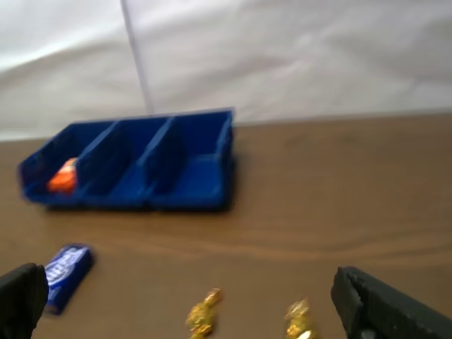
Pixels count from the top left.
(1) Operator check: the blue tray at x=153, y=163 left or right of TCP?
Solution: Left
(2) What left-right shift would put the TCP in line with the blue pack at x=68, y=267? Round it.
Solution: 13 cm left
(3) Along the gripper frame's vertical axis, how far is the blue pack at x=68, y=267 from where the gripper points? Round it.
Solution: 17 cm down
(4) Measured only along the gripper's pointing direction, how far away from the fingertips is the blue tray at x=153, y=163? Round it.
Solution: 28 cm
(5) Give the along-axis distance from the fingertip plane to the blue pack at x=68, y=267. Round it.
Solution: 16 cm
